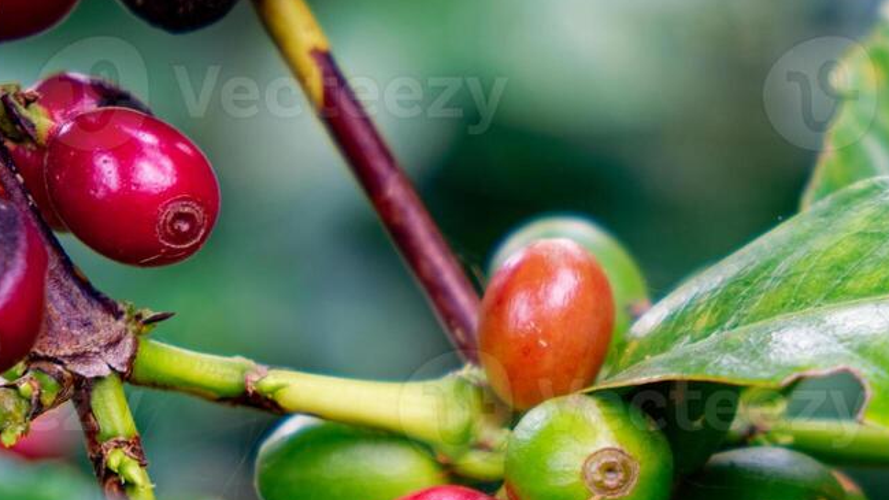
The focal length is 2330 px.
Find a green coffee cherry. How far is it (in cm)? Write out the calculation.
Position in the image: (336, 477)
Endpoints: (258, 486), (443, 469)
Span in the image = √((443 − 258)² + (486 − 469)²) = 186 px
Physical span ≈ 1.3 cm
Depth = focal length × physical span ÷ span in the image = 2330 × 1.3 ÷ 186 = 16.3 cm
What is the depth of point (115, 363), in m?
0.147
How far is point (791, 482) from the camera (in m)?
0.160
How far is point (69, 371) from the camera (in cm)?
14.6
